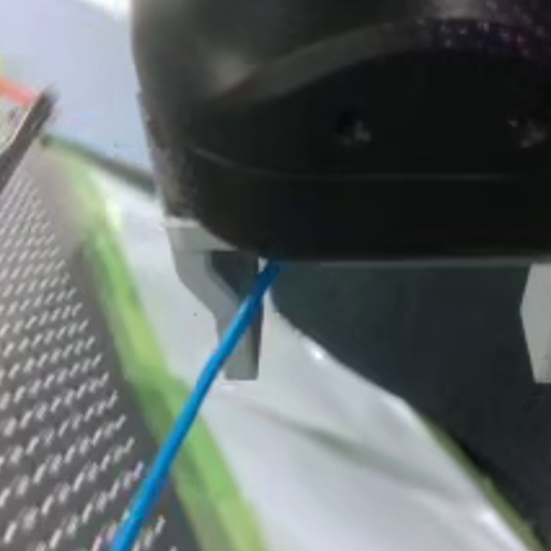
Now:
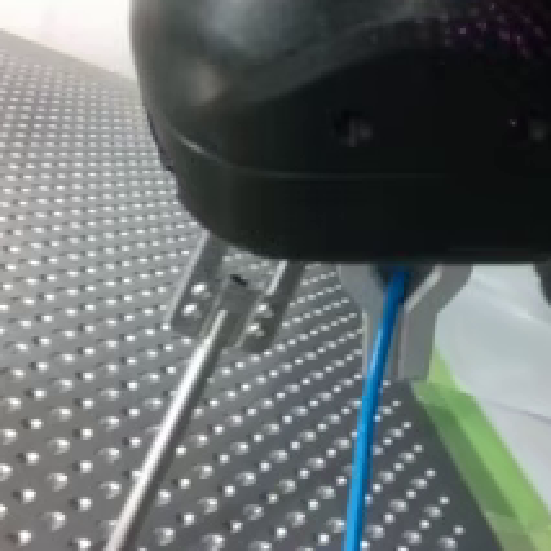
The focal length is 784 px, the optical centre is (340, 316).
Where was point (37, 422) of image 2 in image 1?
out of view
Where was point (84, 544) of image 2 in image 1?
out of view
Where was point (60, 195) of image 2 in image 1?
out of view
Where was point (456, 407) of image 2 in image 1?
[164, 387]
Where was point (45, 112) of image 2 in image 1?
out of view
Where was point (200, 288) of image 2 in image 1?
out of view
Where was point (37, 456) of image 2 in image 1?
out of view
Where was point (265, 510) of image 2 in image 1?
out of view
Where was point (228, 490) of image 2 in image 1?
out of view
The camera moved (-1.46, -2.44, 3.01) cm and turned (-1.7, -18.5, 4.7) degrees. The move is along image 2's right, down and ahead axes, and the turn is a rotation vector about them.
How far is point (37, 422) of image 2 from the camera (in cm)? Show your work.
Same point in image 1: out of view, so can't triangulate
Estimated depth ≈ 31.9 cm
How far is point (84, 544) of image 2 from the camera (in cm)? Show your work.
Same point in image 1: out of view, so can't triangulate
Estimated depth ≈ 27.7 cm
